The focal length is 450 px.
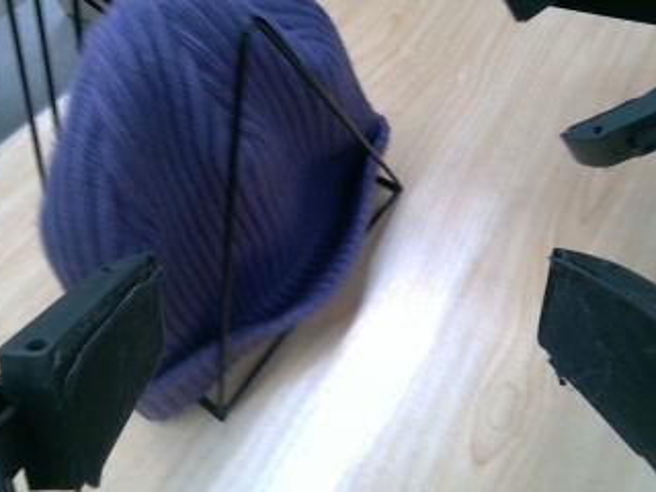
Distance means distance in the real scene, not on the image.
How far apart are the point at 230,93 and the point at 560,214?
0.23 meters

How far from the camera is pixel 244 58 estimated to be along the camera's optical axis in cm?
13.9

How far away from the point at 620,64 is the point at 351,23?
0.23m

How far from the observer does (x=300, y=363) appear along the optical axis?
0.845ft

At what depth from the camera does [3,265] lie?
1.048 ft

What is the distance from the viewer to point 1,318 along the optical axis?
29.5cm

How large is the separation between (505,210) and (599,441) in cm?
14.3

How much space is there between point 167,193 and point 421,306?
16.8 cm

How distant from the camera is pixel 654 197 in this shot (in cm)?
29.2

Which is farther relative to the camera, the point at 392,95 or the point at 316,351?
the point at 392,95

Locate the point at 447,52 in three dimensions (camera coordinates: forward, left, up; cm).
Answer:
(39.6, -10.5, 17.1)

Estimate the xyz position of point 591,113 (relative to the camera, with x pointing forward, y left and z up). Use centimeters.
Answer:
(33.6, -19.4, 9.8)

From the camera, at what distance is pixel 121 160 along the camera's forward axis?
14.0 centimetres

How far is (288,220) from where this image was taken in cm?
23.1

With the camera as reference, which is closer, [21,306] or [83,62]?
[83,62]

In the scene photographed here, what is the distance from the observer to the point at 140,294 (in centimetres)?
8.3

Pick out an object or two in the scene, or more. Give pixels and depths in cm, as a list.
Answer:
- beanie (179, 162): 15.6 cm
